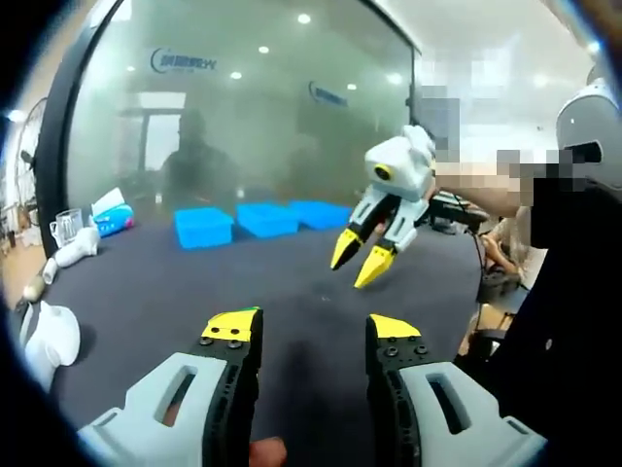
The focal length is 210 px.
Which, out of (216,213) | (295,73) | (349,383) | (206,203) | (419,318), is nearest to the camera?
(349,383)

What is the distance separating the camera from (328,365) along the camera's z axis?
0.151 meters

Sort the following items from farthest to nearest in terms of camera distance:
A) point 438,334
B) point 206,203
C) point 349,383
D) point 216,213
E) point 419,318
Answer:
point 206,203, point 216,213, point 419,318, point 438,334, point 349,383

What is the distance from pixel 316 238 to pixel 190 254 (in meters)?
0.291

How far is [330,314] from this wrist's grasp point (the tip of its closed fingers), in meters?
0.116

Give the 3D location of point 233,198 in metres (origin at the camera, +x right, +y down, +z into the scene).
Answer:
(-0.290, -0.096, 0.668)

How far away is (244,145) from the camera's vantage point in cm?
63.7

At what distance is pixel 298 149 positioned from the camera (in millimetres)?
783

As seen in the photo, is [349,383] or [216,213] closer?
[349,383]

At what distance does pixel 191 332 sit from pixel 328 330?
0.144 metres

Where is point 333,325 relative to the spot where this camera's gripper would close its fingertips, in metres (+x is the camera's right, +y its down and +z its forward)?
(0.020, 0.057, 0.082)

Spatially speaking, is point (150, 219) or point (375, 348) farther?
point (150, 219)

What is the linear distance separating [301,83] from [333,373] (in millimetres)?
902

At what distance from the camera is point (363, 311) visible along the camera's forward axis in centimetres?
23.4

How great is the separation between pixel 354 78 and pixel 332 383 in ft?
3.808

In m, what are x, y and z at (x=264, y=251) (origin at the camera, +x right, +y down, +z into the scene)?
(-0.104, 0.049, 0.394)

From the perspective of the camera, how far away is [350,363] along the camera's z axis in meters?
0.154

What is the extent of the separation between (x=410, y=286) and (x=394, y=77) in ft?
4.567

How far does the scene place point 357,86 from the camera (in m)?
0.882

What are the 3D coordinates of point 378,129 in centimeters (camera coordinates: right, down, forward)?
(35.5, -56.4, 107.6)

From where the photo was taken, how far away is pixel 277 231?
19.01 inches

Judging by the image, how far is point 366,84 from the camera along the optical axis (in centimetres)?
92.2

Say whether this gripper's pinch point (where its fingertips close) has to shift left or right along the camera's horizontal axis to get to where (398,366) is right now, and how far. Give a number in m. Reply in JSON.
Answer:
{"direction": "right", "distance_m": 0.033}

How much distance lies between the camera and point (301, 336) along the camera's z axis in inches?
7.35

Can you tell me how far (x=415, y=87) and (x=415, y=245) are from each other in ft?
2.187

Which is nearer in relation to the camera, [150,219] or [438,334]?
[438,334]

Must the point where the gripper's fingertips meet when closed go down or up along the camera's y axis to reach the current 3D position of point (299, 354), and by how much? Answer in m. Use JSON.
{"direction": "down", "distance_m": 0.066}
